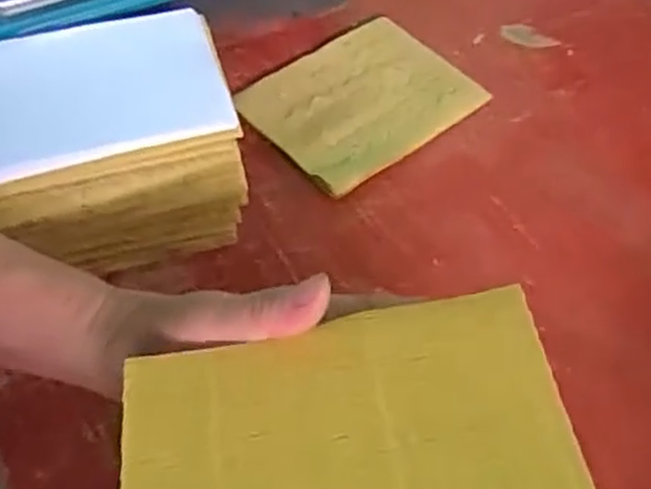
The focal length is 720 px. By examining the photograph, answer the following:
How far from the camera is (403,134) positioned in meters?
0.510

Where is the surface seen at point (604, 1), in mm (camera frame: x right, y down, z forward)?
(247, -216, 592)

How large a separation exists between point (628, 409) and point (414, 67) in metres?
0.298

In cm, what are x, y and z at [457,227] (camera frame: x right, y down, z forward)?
(8.8, -1.1, 46.8)

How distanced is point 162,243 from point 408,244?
150 mm

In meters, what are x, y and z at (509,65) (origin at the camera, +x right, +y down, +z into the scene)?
(0.149, -0.145, 0.556)

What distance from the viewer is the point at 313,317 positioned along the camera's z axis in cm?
29.0

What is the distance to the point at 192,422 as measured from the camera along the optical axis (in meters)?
0.283

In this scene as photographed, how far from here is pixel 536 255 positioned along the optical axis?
45.3 cm

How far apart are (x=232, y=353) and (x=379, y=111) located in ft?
0.910

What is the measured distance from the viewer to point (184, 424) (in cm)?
28.2

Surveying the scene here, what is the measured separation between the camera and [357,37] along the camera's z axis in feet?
1.882

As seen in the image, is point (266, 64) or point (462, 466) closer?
point (462, 466)

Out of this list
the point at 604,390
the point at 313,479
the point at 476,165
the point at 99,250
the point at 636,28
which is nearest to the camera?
the point at 313,479

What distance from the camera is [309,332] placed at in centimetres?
29.7

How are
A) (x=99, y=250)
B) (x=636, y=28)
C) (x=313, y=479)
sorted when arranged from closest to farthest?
(x=313, y=479) → (x=99, y=250) → (x=636, y=28)

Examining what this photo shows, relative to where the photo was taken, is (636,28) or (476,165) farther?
(636,28)

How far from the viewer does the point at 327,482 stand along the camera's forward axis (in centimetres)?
26.7

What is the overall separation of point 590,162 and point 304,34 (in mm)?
246

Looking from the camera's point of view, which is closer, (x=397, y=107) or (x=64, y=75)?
(x=64, y=75)

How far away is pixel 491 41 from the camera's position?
0.572 metres

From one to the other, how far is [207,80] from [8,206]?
0.428 ft

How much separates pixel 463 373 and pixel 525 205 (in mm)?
221
